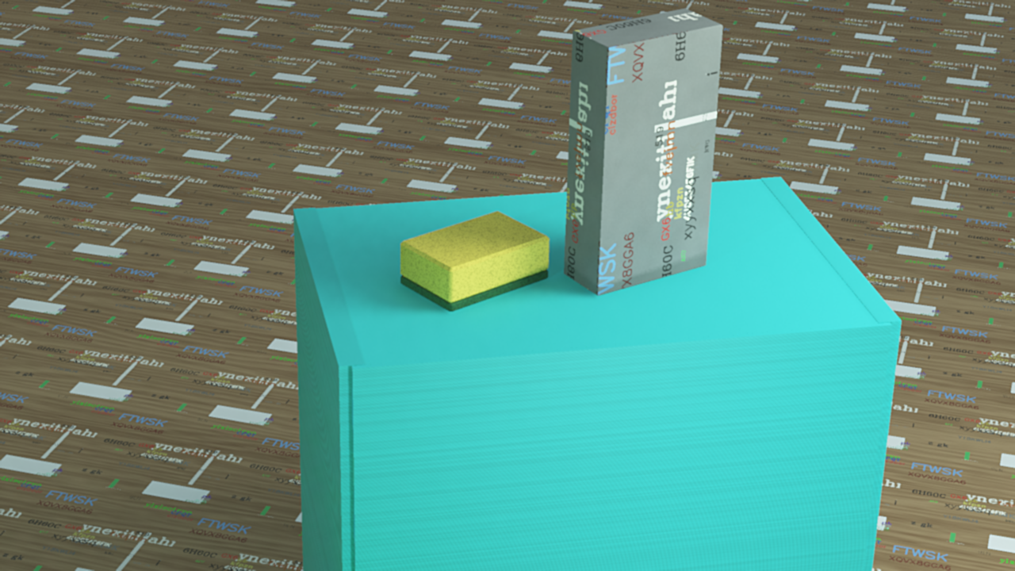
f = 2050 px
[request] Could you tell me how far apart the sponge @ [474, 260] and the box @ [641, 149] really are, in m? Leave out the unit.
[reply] 0.13
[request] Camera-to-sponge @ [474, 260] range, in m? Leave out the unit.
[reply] 1.35
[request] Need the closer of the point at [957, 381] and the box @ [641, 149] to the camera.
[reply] box @ [641, 149]
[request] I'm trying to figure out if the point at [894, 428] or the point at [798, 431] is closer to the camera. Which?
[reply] point at [798, 431]
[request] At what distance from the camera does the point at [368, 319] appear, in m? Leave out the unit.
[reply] 1.34
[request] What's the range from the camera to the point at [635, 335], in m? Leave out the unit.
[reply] 1.32
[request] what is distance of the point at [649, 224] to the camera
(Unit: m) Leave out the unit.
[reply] 1.38
